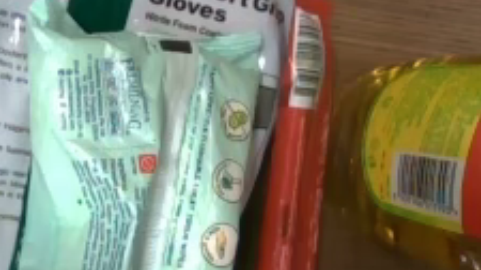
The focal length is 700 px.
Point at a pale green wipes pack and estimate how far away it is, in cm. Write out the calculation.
Position in the image: (144, 97)
Opposite edges: (27, 215), (235, 241)
Span in pixels = sqrt((235 - 27)^2 + (241 - 215)^2) = 210 px
Physical span ≈ 6.4 cm
Depth = focal length * physical span / span in pixels = 700 * 6.4 / 210 = 21.3 cm
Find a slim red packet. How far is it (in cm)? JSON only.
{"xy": [287, 258], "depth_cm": 23.2}
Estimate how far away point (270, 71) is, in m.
0.229
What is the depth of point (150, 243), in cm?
19.7
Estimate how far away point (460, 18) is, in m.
0.267
